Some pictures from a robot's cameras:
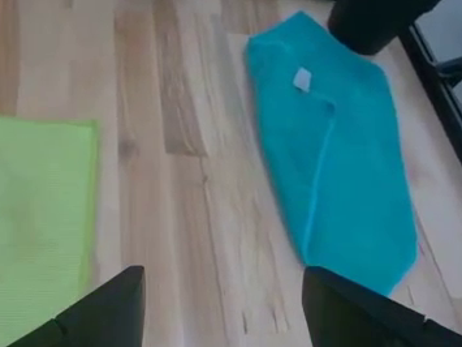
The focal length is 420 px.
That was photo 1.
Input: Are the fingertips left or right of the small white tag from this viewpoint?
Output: Left.
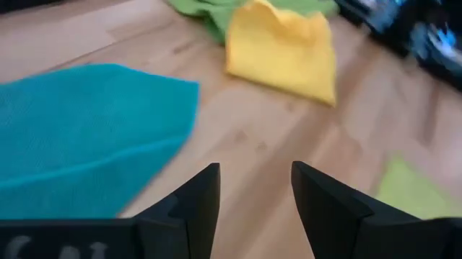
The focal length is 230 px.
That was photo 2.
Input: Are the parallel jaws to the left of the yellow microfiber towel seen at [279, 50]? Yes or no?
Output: Yes.
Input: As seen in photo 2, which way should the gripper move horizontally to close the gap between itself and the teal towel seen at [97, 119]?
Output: Left.
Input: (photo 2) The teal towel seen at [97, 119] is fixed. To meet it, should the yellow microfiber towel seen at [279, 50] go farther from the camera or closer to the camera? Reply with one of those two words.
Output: Closer.
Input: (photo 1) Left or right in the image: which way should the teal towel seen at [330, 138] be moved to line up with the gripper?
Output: Left.
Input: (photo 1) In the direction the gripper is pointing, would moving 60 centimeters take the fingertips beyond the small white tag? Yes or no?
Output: Yes.
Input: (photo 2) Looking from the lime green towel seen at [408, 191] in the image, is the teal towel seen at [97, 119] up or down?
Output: Up.
